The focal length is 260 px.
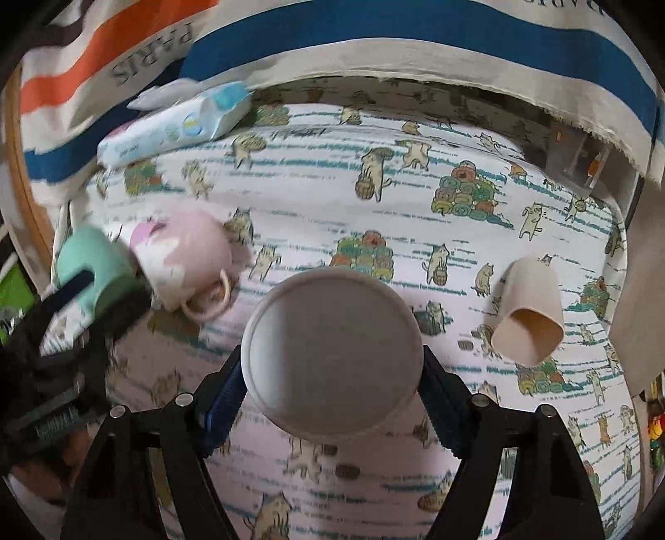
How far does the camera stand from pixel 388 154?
21.4 cm

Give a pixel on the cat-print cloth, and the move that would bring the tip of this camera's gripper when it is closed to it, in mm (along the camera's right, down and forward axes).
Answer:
[374,199], offset (41, -118, 118)

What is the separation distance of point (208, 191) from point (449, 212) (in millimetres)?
273

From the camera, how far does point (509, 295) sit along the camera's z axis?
0.748ft

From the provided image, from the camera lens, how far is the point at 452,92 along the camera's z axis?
0.272 metres

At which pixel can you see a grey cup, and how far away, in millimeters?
(333, 353), 94 millimeters

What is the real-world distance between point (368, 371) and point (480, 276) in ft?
0.852

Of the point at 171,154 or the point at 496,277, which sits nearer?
the point at 171,154

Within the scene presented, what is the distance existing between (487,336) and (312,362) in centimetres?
22.3

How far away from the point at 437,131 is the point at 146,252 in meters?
0.351

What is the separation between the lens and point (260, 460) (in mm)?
146

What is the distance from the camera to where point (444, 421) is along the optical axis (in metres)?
0.071

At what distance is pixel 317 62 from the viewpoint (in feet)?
0.687

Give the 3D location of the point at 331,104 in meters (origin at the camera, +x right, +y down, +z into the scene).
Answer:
(-0.002, -0.237, 0.284)

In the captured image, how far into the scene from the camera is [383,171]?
0.226m

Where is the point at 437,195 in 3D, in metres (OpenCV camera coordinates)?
(0.106, -0.086, 0.233)

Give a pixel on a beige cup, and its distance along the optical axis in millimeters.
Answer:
(530, 307), 174 millimeters

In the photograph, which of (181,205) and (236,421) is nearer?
(236,421)

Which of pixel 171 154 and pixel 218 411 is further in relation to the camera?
pixel 171 154

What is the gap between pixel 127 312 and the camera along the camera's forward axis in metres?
0.100
